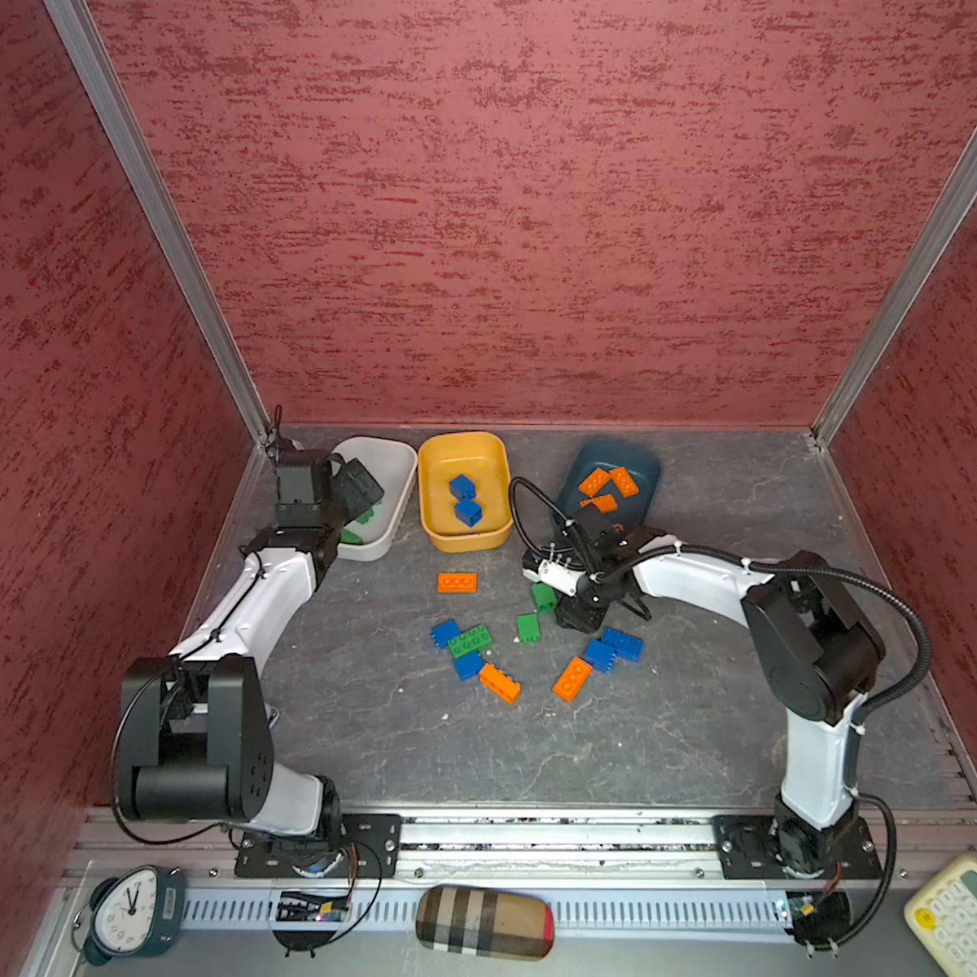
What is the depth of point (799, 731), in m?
0.589
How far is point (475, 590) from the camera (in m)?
0.993
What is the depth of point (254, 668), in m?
0.461
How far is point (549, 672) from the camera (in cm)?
90.7
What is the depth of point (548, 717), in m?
0.864
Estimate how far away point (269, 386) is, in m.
1.191
